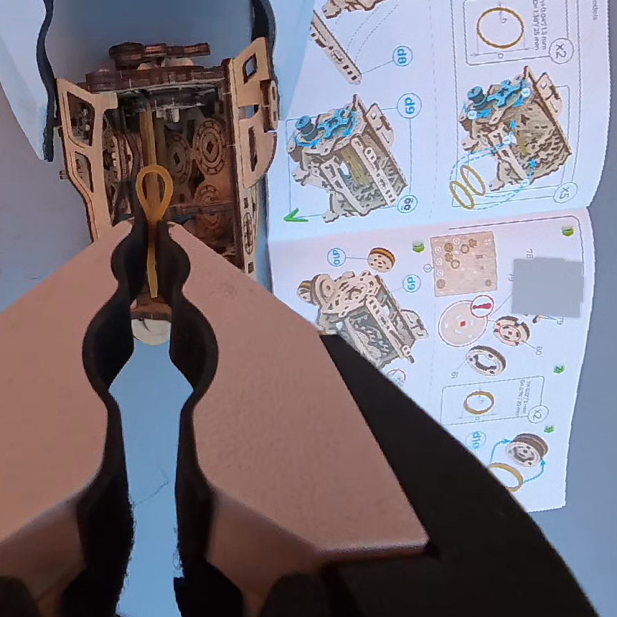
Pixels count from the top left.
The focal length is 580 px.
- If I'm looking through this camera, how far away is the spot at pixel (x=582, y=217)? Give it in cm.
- 29.2 cm
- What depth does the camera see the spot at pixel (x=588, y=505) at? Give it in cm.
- 34.5 cm
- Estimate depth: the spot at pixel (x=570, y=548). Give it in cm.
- 35.1 cm
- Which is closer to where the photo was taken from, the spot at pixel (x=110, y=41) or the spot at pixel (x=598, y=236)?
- The spot at pixel (x=110, y=41)
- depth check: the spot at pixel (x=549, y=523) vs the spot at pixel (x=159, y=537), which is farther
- The spot at pixel (x=549, y=523)
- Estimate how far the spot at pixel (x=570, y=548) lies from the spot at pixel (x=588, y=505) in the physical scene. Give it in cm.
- 2.6 cm
